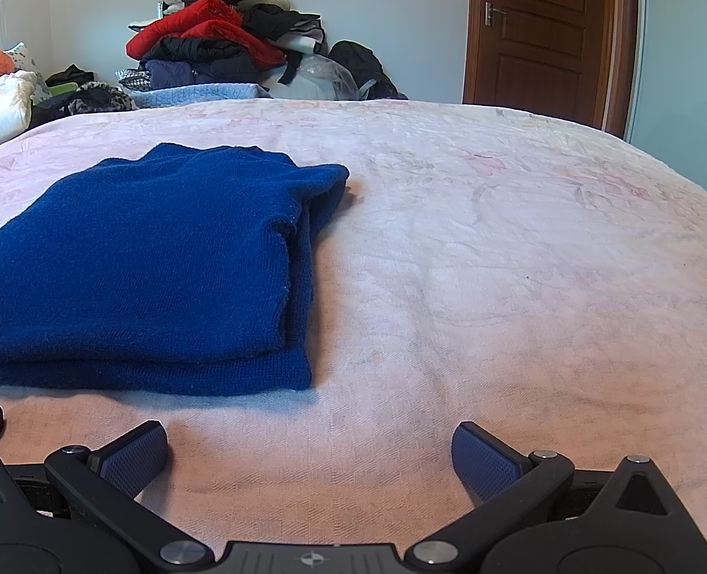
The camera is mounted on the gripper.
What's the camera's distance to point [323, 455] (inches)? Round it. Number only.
5
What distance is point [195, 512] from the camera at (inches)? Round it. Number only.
4
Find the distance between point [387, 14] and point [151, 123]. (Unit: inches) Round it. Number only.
72
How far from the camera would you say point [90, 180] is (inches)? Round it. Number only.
10
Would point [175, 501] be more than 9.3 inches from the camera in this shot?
Nope.
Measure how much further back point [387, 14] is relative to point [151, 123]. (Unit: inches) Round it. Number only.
52
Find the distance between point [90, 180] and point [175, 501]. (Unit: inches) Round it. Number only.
9
